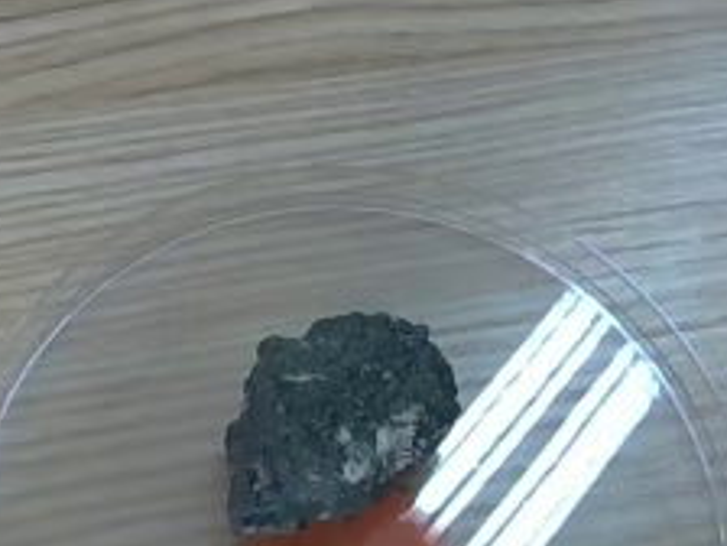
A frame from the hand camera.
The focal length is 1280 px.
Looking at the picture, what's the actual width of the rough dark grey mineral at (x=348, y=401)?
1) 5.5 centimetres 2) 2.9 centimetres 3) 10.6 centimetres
2
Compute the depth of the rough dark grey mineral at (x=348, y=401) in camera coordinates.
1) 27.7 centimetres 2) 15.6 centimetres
2
